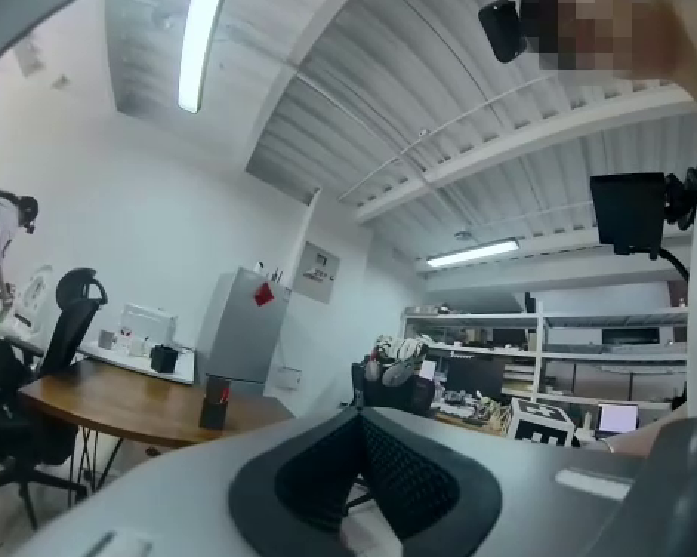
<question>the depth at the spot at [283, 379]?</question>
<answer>The camera depth at the spot at [283, 379] is 213 cm.</answer>
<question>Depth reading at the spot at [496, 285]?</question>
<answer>The image puts the spot at [496, 285] at a depth of 309 cm.</answer>
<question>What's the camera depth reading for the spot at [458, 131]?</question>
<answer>From where the picture was taken, the spot at [458, 131] is about 161 cm away.</answer>
